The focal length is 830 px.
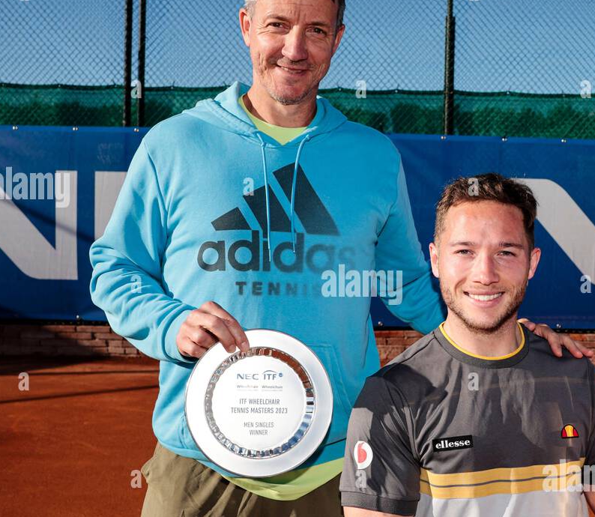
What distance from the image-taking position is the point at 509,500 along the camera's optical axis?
1.61 meters

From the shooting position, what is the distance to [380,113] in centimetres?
1002

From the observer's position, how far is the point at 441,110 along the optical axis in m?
9.83

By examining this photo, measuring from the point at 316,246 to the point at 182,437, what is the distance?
0.58 metres

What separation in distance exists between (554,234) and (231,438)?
26.6 feet

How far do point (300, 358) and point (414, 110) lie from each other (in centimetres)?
863

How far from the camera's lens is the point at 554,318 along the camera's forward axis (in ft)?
30.1

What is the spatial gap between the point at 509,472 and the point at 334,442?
548 millimetres

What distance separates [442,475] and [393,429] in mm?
133

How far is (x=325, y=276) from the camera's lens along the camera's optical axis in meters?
2.03

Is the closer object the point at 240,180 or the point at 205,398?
the point at 205,398

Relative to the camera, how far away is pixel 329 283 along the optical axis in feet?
6.67

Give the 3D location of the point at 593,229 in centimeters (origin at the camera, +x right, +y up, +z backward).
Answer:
(331, 33, -912)

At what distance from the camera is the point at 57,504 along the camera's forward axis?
15.5 feet

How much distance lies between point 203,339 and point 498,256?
24.3 inches

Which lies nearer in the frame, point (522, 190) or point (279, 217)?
point (522, 190)

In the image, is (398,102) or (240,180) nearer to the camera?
(240,180)

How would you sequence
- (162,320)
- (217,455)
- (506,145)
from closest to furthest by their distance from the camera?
(217,455), (162,320), (506,145)

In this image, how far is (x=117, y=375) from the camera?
871 cm

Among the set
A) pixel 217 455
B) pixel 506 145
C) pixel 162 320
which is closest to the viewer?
pixel 217 455

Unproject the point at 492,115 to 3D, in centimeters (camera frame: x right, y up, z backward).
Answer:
(231, 169, -982)

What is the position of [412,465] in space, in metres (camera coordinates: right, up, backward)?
(0.23, -0.41, -1.62)

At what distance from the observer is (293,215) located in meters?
2.05
